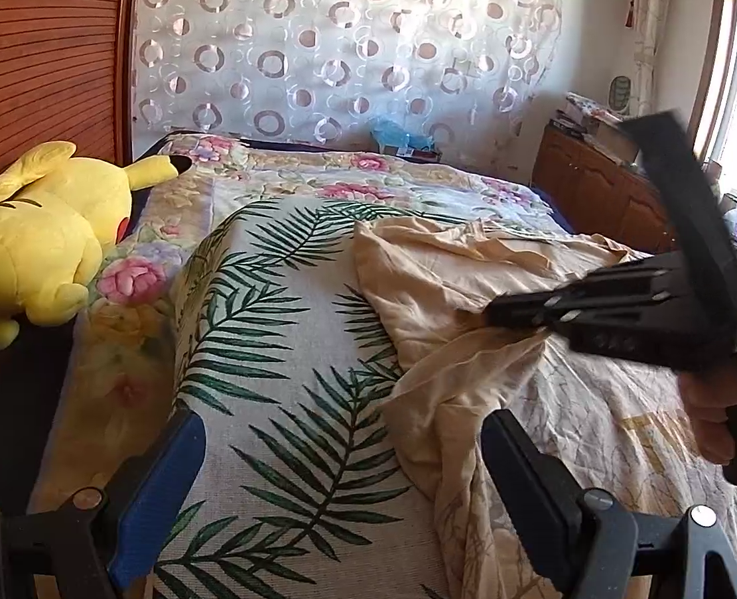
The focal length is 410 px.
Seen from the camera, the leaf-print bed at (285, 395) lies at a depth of 20.1 centimeters.
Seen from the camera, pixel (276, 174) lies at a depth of 117.9 centimeters.
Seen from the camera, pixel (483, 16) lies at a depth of 169.3 centimeters.
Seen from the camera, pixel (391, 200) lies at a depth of 117.4 centimeters.
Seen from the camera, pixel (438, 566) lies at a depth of 14.1 centimeters.
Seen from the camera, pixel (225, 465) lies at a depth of 16.1 centimeters.
